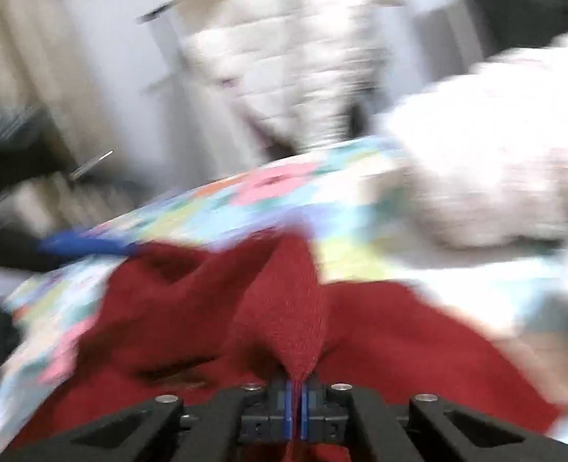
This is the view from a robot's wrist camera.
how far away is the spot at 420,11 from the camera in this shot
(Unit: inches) 40.2 in.
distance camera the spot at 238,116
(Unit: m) 1.000 m.
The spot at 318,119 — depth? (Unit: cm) 84.9 cm.
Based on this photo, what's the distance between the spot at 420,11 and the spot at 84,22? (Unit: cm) 133.5 cm.
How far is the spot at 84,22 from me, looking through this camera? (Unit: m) 1.351 m.
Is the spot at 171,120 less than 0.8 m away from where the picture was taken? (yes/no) No.
